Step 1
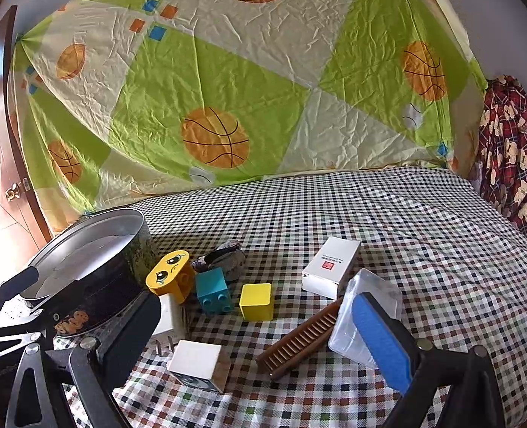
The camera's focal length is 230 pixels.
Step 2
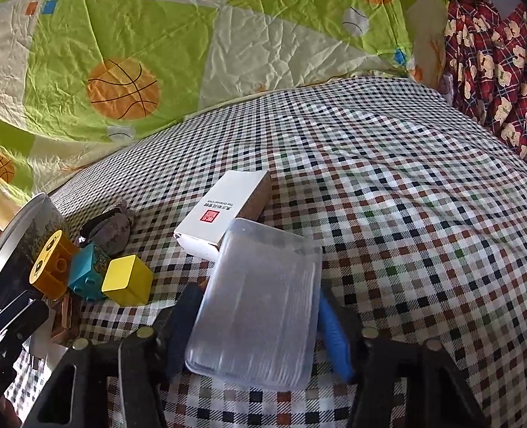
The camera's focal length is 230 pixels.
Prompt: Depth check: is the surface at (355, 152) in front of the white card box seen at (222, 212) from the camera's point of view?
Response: nope

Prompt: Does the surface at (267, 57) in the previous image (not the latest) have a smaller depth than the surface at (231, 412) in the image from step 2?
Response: nope

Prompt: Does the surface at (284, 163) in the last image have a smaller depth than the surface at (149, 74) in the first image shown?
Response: yep

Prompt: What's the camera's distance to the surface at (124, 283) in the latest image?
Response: roughly 128 mm

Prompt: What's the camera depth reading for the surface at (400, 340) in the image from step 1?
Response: roughly 65 mm

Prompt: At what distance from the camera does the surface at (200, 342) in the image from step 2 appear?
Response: roughly 79 mm

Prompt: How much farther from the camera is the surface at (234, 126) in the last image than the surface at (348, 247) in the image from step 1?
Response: 95 mm

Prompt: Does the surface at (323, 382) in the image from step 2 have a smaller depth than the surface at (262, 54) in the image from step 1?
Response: yep

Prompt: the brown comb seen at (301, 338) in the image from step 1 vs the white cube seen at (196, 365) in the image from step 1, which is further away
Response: the brown comb

